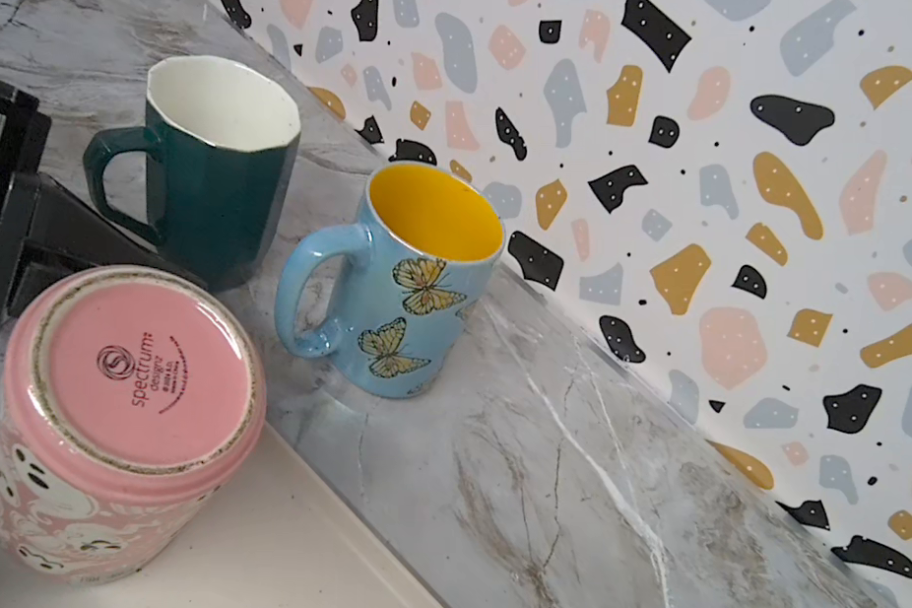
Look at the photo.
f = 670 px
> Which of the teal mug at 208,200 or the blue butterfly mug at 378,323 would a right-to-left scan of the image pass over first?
the blue butterfly mug
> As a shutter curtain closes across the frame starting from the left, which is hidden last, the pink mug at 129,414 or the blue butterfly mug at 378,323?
the blue butterfly mug
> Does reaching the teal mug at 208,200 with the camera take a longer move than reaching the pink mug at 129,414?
yes
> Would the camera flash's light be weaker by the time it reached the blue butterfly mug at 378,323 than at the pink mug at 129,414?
yes
